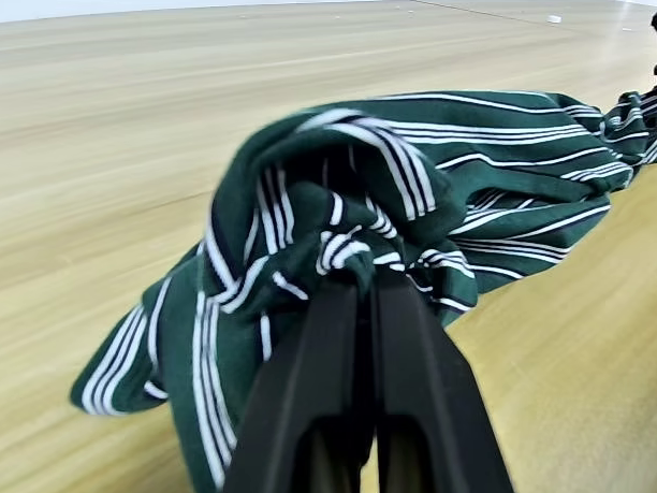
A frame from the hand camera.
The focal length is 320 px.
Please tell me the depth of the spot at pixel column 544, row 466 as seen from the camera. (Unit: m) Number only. 0.107
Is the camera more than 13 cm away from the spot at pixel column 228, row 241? no
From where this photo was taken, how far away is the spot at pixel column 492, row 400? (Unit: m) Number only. 0.124
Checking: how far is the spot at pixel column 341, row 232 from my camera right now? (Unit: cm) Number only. 8.5
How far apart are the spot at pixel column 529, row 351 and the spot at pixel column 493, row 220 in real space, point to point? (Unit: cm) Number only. 6.2
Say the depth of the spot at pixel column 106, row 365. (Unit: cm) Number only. 11.2
